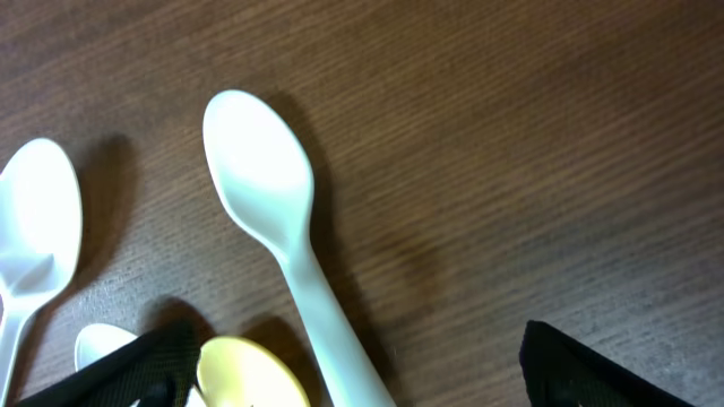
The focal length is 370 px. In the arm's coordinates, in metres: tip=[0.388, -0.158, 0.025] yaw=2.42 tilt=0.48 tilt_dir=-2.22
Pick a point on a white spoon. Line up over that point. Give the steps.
White spoon: at (260, 167)
Where the gripper would land: (362, 304)
Gap right in the image: about -0.037 m
Gap up in the image: about 0.049 m
Image right, in the arm's axes = (cos(yaw), sin(yaw)) = (cos(2.42), sin(2.42)) = (-0.751, 0.661)
Image up, in the arm's axes = (-sin(yaw), cos(yaw)) = (-0.661, -0.751)
Move = gap right * image right + gap up * image up = -0.037 * (-0.751, 0.661) + 0.049 * (-0.661, -0.751) = (-0.005, -0.061) m
Goal = tip + move = (0.388, -0.158) + (-0.005, -0.061) = (0.383, -0.219) m
Distance to move = sqrt((-0.005)^2 + (-0.061)^2) = 0.061 m
Lined up to begin with (within 0.02 m)? 0.061 >= 0.02, so no
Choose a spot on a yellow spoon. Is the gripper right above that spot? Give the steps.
Yellow spoon: at (247, 379)
Where the gripper would land: (362, 304)
Gap right in the image: about -0.040 m
Gap up in the image: about -0.024 m
Image right, in the arm's axes = (cos(yaw), sin(yaw)) = (cos(2.42), sin(2.42)) = (-0.751, 0.661)
Image up, in the arm's axes = (-sin(yaw), cos(yaw)) = (-0.661, -0.751)
Move = gap right * image right + gap up * image up = -0.040 * (-0.751, 0.661) + (-0.024) * (-0.661, -0.751) = (0.046, -0.008) m
Goal = tip + move = (0.388, -0.158) + (0.046, -0.008) = (0.434, -0.166) m
Distance to move = sqrt(0.046^2 + (-0.008)^2) = 0.047 m
Lined up (within 0.02 m)? 0.047 >= 0.02, so no
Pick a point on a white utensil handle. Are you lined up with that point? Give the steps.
White utensil handle: at (355, 386)
Where the gripper would land: (362, 304)
Gap right in the image: about -0.002 m
Gap up in the image: about -0.025 m
Image right, in the arm's axes = (cos(yaw), sin(yaw)) = (cos(2.42), sin(2.42)) = (-0.751, 0.661)
Image up, in the arm's axes = (-sin(yaw), cos(yaw)) = (-0.661, -0.751)
Move = gap right * image right + gap up * image up = -0.002 * (-0.751, 0.661) + (-0.025) * (-0.661, -0.751) = (0.018, 0.017) m
Goal = tip + move = (0.388, -0.158) + (0.018, 0.017) = (0.406, -0.141) m
Distance to move = sqrt(0.018^2 + 0.017^2) = 0.025 m
Lined up (within 0.02 m)? 0.025 >= 0.02, so no
